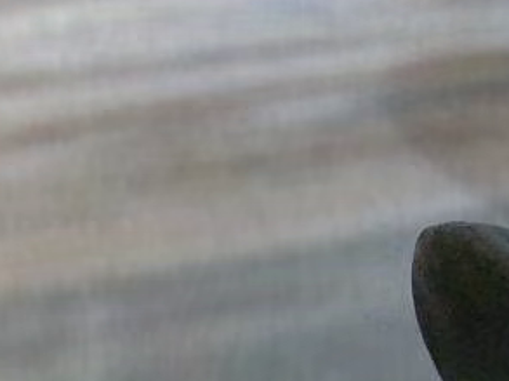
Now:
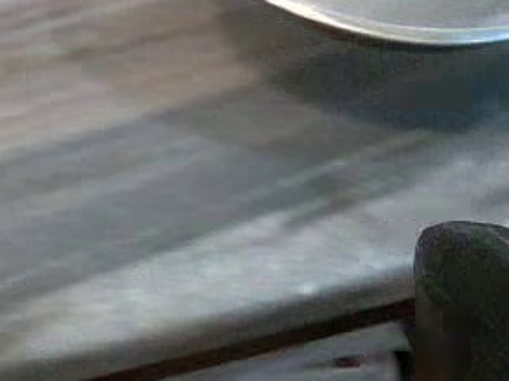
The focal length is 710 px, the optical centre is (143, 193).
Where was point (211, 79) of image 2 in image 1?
[403, 206]
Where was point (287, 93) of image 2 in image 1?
hidden
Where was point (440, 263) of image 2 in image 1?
on the gripper
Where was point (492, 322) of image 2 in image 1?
on the gripper
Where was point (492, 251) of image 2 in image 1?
on the gripper
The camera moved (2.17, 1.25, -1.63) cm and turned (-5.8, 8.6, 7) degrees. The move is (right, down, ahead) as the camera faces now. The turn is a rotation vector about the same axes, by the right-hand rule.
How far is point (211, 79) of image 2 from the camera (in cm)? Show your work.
Match in image 1: (403, 206)
Lens distortion: small
Without the rotation = (403, 206) rotated by (5.8, -8.6, -7) degrees = (284, 111)
Disparity in x = 284 - 211 = 73 px
Pixels from centre = 284 - 143 = 141 px
Depth = (focal length * move right - pixels from centre * move ahead) / disparity = (710 * 2.17 - 141 * (-1.63)) / 73 = (1540.7 - (-229.83)) / 73 = 1770.53 / 73 = 24.3 cm
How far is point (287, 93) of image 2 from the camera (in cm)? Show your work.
Match in image 1: hidden, so can't triangulate
Estimated depth ≈ 23.1 cm
